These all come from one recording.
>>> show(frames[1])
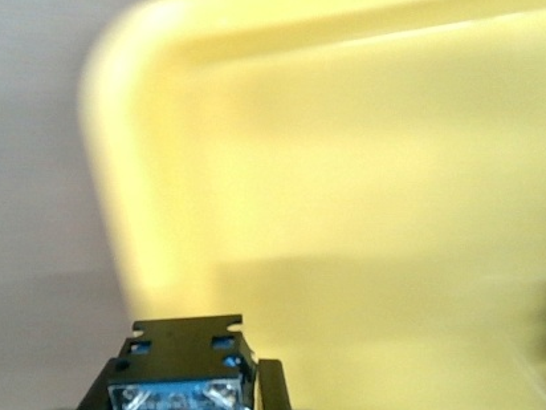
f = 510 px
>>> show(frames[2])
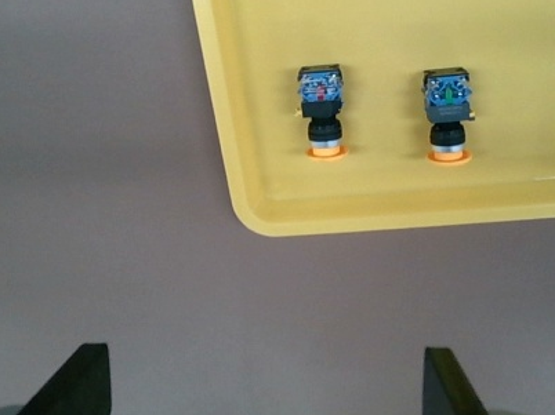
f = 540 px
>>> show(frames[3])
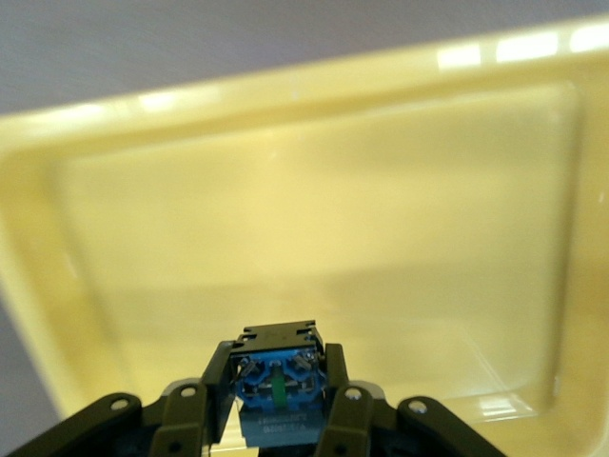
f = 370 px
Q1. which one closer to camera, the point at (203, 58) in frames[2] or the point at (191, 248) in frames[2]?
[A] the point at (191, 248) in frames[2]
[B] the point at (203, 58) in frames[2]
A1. B

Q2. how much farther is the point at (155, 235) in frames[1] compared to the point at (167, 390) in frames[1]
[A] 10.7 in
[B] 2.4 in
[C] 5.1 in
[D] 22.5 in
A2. B

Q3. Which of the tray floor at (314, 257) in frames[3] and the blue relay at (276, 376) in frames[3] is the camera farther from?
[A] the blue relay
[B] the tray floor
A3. B

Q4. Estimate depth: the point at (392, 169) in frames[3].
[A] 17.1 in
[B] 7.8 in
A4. B

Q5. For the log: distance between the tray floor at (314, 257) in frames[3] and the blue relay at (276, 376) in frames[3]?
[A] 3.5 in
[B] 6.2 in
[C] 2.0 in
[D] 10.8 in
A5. A

